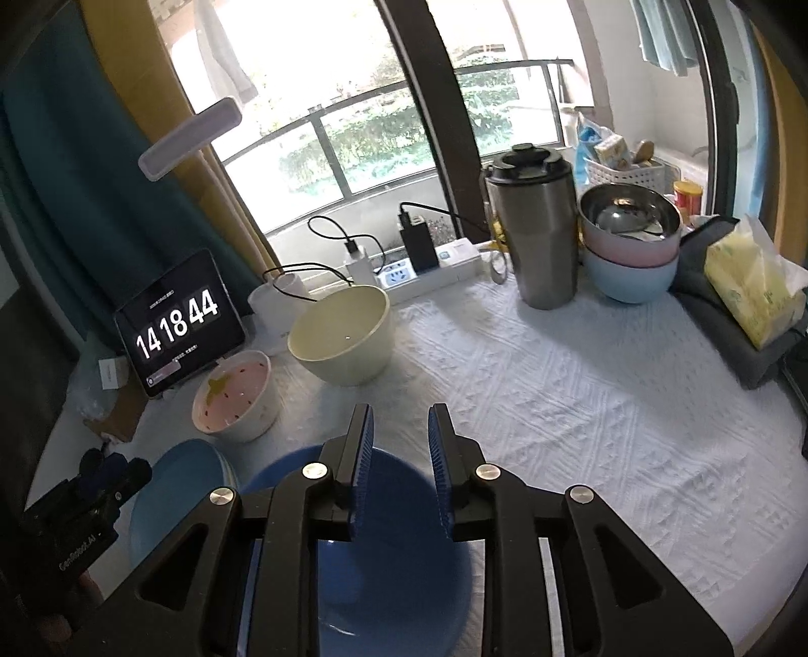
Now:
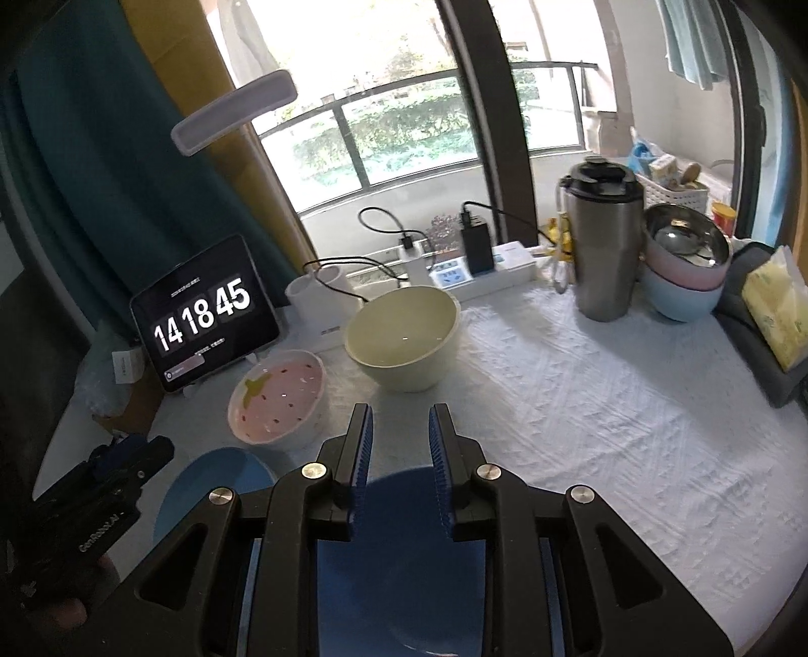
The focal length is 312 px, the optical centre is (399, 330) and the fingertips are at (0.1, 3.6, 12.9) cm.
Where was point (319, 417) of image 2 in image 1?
[265, 409]
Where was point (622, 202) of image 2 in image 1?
[544, 183]
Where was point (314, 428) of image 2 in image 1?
[261, 419]
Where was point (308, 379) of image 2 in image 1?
[261, 377]
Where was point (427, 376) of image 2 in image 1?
[361, 370]
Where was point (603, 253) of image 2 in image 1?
[533, 239]
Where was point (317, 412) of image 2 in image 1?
[261, 404]
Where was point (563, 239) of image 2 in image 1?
[495, 229]
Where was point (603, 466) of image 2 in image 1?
[533, 455]
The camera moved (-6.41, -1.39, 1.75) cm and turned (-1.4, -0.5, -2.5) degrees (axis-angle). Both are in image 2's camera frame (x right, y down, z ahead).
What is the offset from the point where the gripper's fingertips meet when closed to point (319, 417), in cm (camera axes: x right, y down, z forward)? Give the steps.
In image 1: (265, 409)
Lens distortion: too large to triangulate
Estimated depth: about 27.8 cm
Right of the camera: about -7.6 cm
Down from the camera: about 8.1 cm
Offset = (right, down, depth) - fingertips = (-7.6, 8.1, 27.8) - (0.1, 3.6, 12.9) = (-7.7, 4.5, 14.9) cm
If I closed now, would that point be between the fingertips? no
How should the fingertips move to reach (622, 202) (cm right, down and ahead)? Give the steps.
In image 1: (544, 183)
Lens distortion: too large to triangulate
Estimated depth: about 20.2 cm
Right of the camera: about 19.3 cm
Down from the camera: about -11.1 cm
Offset = (right, down, depth) - fingertips = (19.3, -11.1, 20.2) - (0.1, 3.6, 12.9) = (19.2, -14.7, 7.3) cm
If I closed now, would that point be between the fingertips? no
